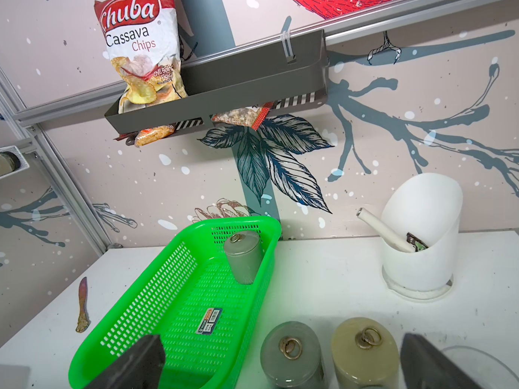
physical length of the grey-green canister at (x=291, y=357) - 0.100 m.
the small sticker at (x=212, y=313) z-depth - 0.507 m.
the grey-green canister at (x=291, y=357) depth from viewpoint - 0.306 m.
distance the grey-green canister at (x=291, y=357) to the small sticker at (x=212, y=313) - 0.253 m.
